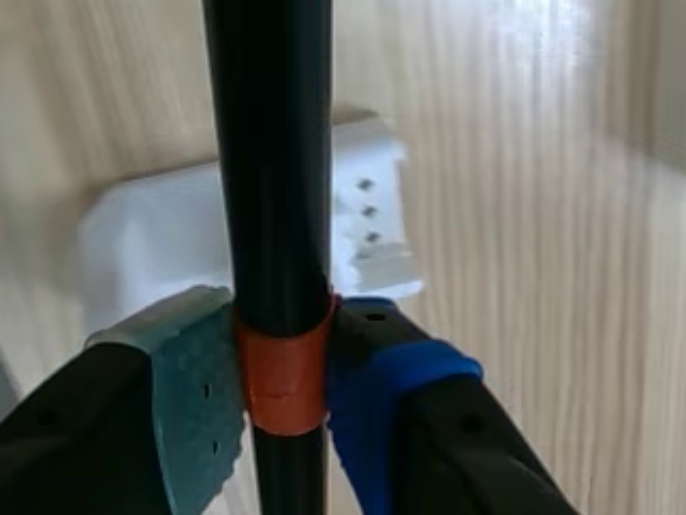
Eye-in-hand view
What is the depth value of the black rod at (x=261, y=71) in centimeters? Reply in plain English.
Looks like 8.7 centimeters.
